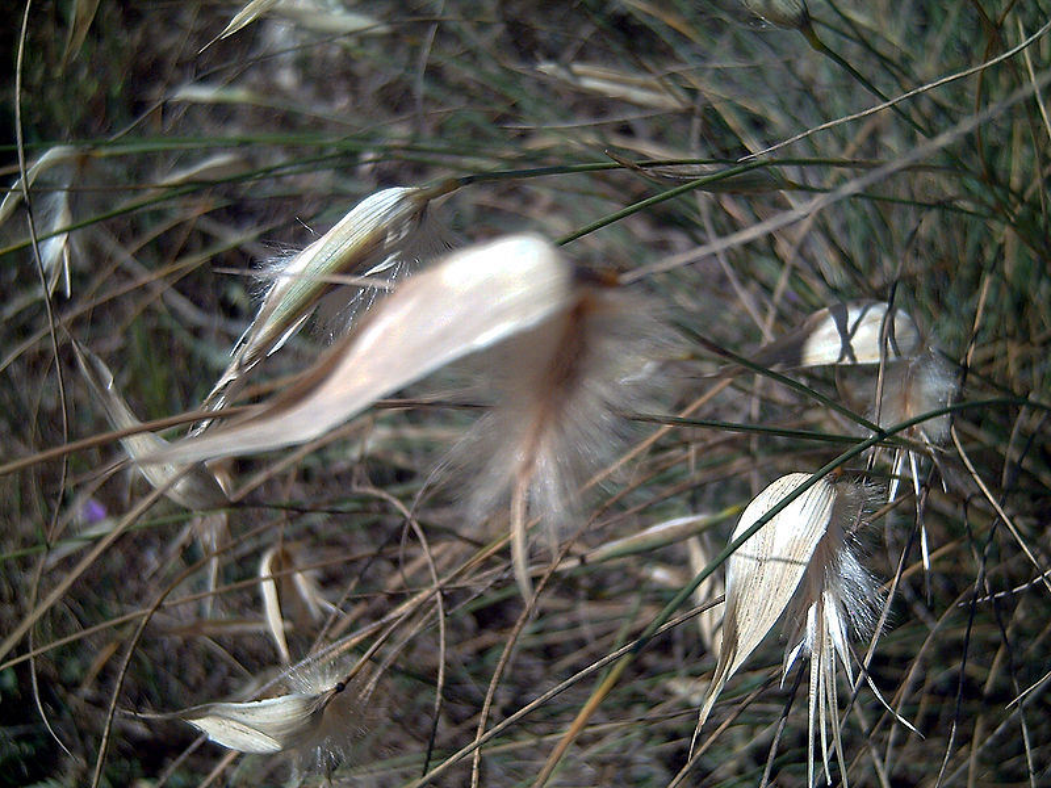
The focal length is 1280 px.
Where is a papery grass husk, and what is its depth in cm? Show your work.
Position in the image: (405, 342)
Edges: (153, 460), (559, 255)
Span in the image = √((559 − 153)² + (460 − 255)²) = 455 px
Physical span ≈ 2.3 cm
Depth = focal length × physical span ÷ span in the image = 1280 × 2.3 ÷ 455 = 6.5 cm
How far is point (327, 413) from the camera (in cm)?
6.3
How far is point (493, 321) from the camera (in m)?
0.063
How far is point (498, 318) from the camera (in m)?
0.063
